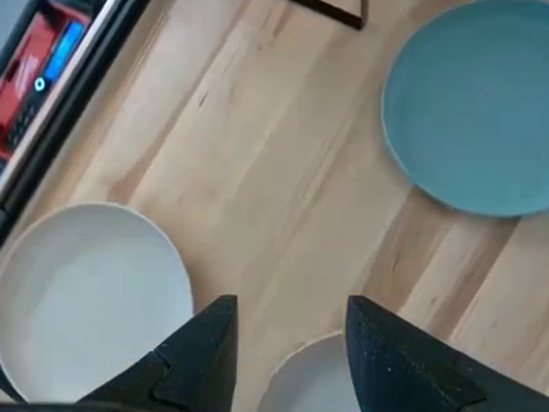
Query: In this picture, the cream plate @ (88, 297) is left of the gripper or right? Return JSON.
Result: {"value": "left"}
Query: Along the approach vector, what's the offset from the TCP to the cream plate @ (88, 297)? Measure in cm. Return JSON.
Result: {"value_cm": 29.0}
